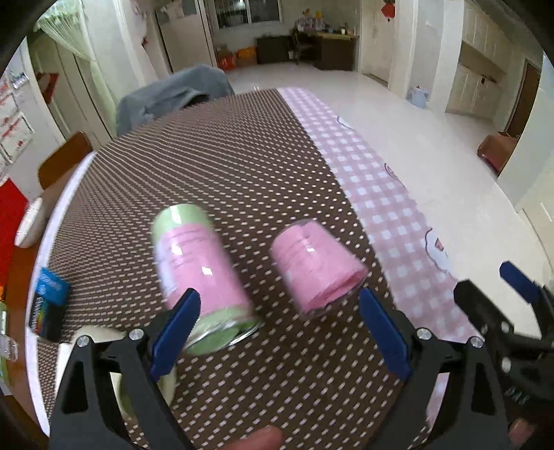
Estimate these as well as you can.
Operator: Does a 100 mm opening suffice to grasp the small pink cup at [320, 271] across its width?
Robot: Yes
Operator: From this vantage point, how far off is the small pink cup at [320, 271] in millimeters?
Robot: 148 mm
